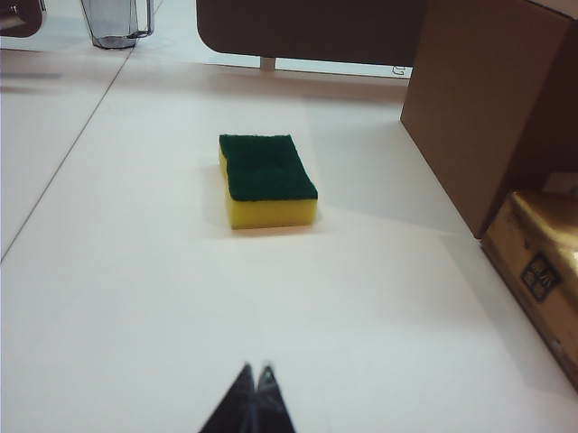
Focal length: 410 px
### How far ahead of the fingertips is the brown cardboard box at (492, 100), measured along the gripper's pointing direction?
10.5 inches

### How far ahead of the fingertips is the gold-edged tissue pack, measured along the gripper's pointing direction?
6.1 inches

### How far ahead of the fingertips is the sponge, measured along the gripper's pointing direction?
9.5 inches

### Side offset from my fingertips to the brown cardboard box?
6.4 inches to the right

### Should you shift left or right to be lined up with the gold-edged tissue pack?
right

